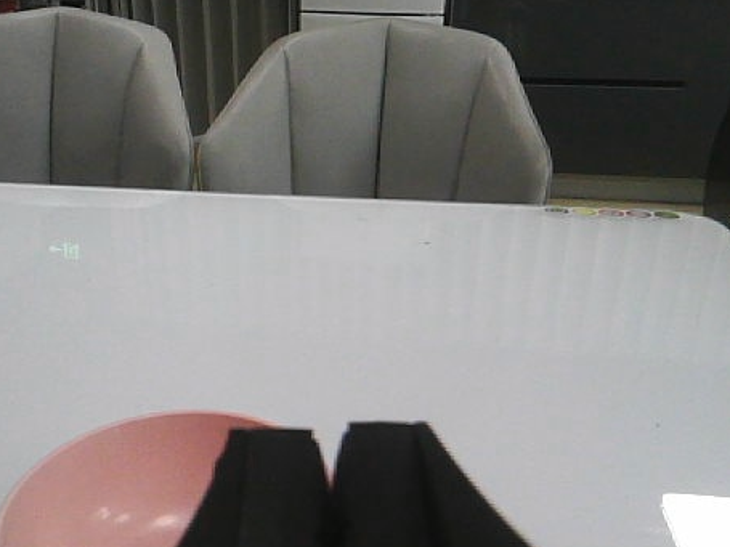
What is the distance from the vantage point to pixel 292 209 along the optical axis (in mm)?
857

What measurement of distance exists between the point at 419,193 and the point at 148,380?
0.70 meters

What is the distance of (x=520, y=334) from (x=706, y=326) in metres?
0.14

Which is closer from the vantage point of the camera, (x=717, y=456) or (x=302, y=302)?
(x=717, y=456)

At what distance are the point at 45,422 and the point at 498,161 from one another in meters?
0.75

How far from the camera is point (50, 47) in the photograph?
3.873 feet

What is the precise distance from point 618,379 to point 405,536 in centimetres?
48.5

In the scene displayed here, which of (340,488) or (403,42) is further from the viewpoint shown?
(403,42)

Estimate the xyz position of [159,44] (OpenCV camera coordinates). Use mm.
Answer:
(-307, -343, 1165)

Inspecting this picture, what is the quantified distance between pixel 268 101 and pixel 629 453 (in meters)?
0.80

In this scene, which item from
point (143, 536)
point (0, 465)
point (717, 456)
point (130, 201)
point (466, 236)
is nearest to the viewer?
point (143, 536)

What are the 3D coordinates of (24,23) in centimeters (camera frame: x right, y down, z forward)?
(-51.6, -38.0, 117.4)

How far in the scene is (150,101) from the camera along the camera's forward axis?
1.11 m

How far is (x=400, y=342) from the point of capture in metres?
0.58

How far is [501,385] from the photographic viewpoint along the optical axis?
20.79 inches

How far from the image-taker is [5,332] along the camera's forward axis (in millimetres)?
571

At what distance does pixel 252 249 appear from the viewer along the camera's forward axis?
741 mm

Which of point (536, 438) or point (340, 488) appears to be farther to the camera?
point (536, 438)

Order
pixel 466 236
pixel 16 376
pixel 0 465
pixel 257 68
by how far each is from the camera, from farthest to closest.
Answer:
pixel 257 68 > pixel 466 236 > pixel 16 376 > pixel 0 465

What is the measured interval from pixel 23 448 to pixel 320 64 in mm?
827

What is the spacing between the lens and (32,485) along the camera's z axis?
0.32 metres

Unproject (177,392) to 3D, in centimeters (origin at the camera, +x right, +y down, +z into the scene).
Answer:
(-12.1, 7.6, 50.2)

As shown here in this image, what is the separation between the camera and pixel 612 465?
1.483ft
